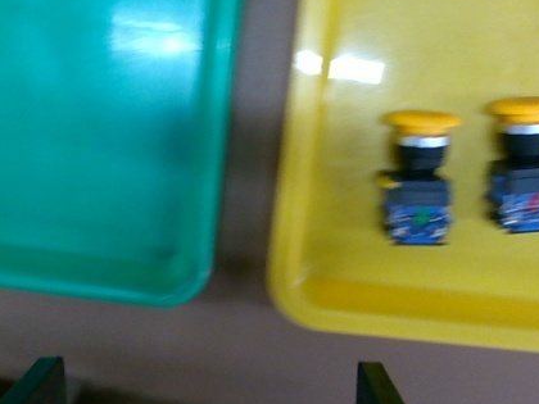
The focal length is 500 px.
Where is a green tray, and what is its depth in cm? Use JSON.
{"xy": [35, 36], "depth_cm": 29.9}
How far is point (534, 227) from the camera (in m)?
0.297
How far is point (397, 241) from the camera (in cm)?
30.3
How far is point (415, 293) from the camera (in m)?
0.331
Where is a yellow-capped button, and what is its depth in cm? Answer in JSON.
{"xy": [426, 123], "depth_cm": 28.8}
